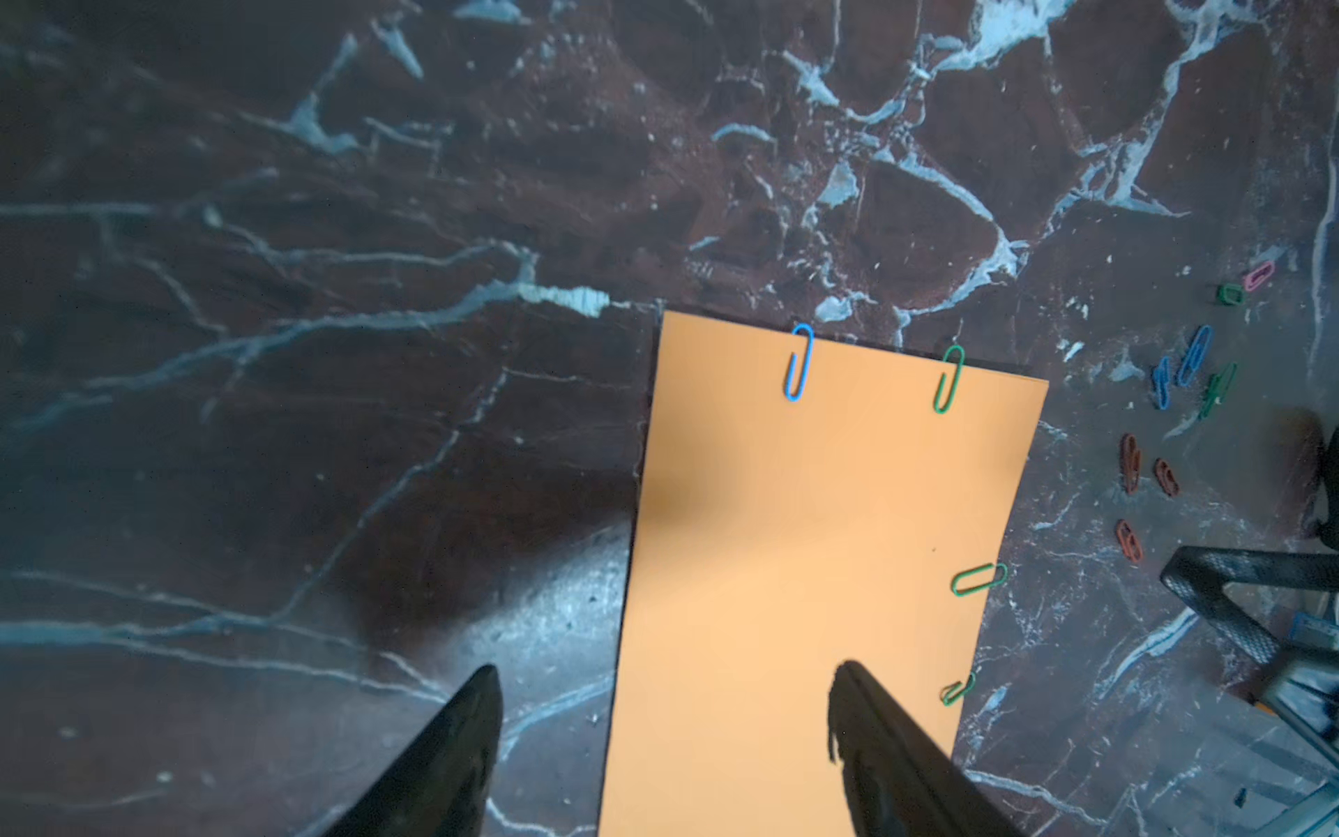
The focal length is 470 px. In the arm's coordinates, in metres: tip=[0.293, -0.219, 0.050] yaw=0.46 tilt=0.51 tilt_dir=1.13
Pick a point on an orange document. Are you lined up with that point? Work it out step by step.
Orange document: pixel (816, 515)
Where the gripper would land: (616, 596)
Gap right in the image: about 0.065 m
Gap up in the image: about 0.011 m
Image right, in the arm's axes = (cos(yaw), sin(yaw)) = (cos(0.46), sin(0.46)) = (0.896, 0.444)
Image up, in the arm's axes = (-sin(yaw), cos(yaw)) = (-0.444, 0.896)
Move = gap right * image right + gap up * image up = 0.065 * (0.896, 0.444) + 0.011 * (-0.444, 0.896) = (0.053, 0.039) m
Goal = tip + move = (0.293, -0.219) + (0.053, 0.039) = (0.346, -0.180) m
Length of the move = sqrt(0.053^2 + 0.039^2) = 0.066 m
Lined up (within 0.02 m)? 0.066 >= 0.02, so no
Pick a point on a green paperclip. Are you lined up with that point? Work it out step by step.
Green paperclip: pixel (941, 411)
Where the gripper would land: (616, 596)
Gap right in the image: about 0.113 m
Gap up in the image: about 0.040 m
Image right, in the arm's axes = (cos(yaw), sin(yaw)) = (cos(0.46), sin(0.46)) = (0.896, 0.444)
Image up, in the arm's axes = (-sin(yaw), cos(yaw)) = (-0.444, 0.896)
Move = gap right * image right + gap up * image up = 0.113 * (0.896, 0.444) + 0.040 * (-0.444, 0.896) = (0.083, 0.086) m
Goal = tip + move = (0.293, -0.219) + (0.083, 0.086) = (0.376, -0.133) m
Length of the move = sqrt(0.083^2 + 0.086^2) = 0.120 m
Lined up (within 0.02 m)? 0.120 >= 0.02, so no
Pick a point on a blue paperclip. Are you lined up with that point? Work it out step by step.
Blue paperclip: pixel (1192, 361)
Where the gripper would land: (616, 596)
Gap right in the image: about 0.271 m
Gap up in the image: about 0.052 m
Image right, in the arm's axes = (cos(yaw), sin(yaw)) = (cos(0.46), sin(0.46)) = (0.896, 0.444)
Image up, in the arm's axes = (-sin(yaw), cos(yaw)) = (-0.444, 0.896)
Move = gap right * image right + gap up * image up = 0.271 * (0.896, 0.444) + 0.052 * (-0.444, 0.896) = (0.220, 0.167) m
Goal = tip + move = (0.293, -0.219) + (0.220, 0.167) = (0.513, -0.052) m
Length of the move = sqrt(0.220^2 + 0.167^2) = 0.276 m
Lined up (within 0.02 m)? 0.276 >= 0.02, so no
